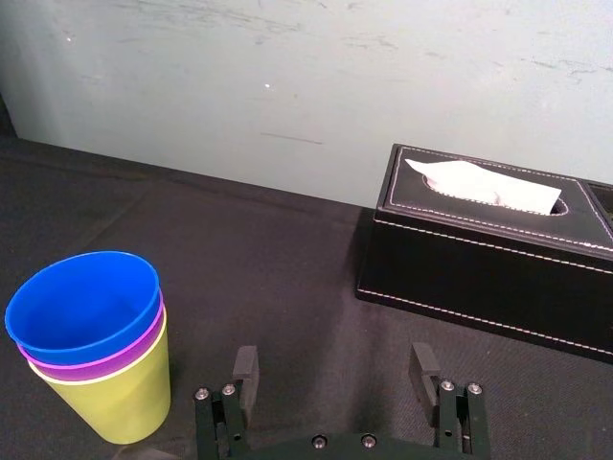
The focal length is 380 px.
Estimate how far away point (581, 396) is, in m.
0.272
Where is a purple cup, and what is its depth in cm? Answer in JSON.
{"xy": [94, 369], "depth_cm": 16.3}
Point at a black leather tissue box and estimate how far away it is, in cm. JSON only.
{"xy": [522, 275], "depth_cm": 27.1}
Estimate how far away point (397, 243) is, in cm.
28.5
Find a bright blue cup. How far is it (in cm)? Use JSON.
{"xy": [92, 302], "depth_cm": 20.9}
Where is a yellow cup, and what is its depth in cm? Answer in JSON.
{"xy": [124, 404], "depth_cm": 18.9}
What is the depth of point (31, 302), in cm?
17.8
